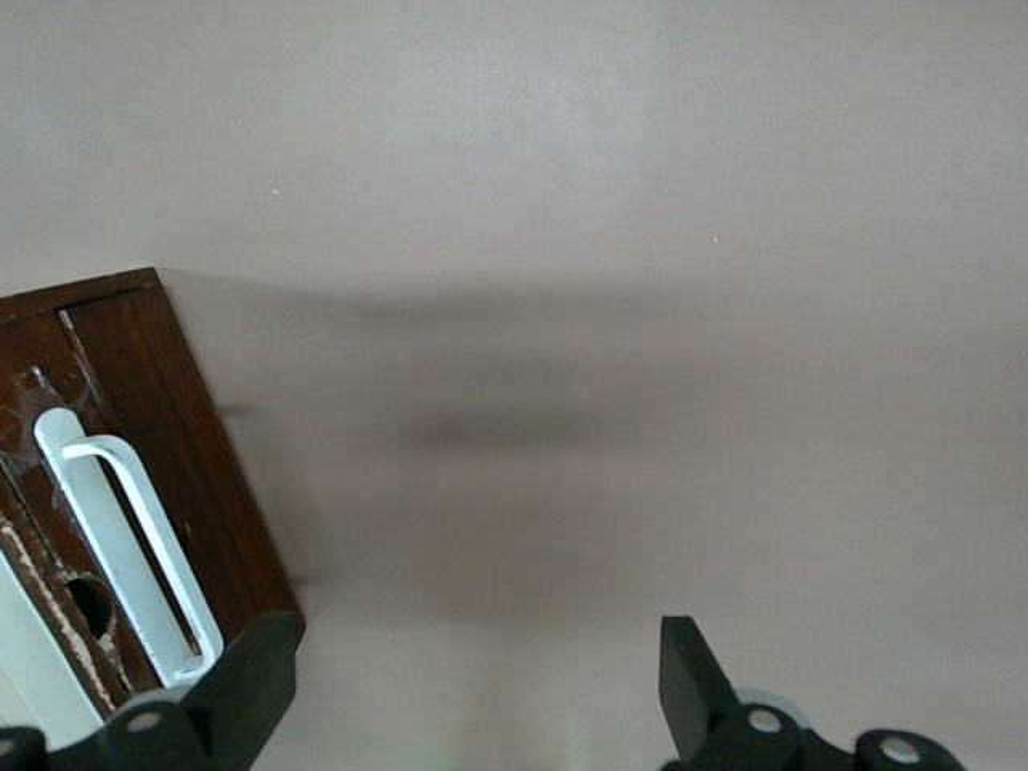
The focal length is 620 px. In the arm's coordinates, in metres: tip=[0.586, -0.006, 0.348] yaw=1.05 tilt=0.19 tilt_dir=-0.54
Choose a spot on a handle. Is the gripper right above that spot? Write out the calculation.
Handle: at (69, 450)
Going straight down, the gripper lands at: (501, 309)
Gap right in the picture ≈ -0.242 m
Gap up in the picture ≈ -0.041 m
Picture right, in the arm's axes = (cos(yaw), sin(yaw)) = (cos(1.05), sin(1.05)) = (0.498, 0.867)
Picture up, in the arm's axes = (-sin(yaw), cos(yaw)) = (-0.867, 0.498)
Move = gap right * picture right + gap up * picture up = -0.242 * (0.498, 0.867) + (-0.041) * (-0.867, 0.498) = (-0.085, -0.230) m
New position = tip + move = (0.586, -0.006) + (-0.085, -0.230) = (0.501, -0.236) m
Length of the move = sqrt((-0.085)^2 + (-0.230)^2) = 0.245 m
Lined up (within 0.02 m)? 0.245 >= 0.02, so no
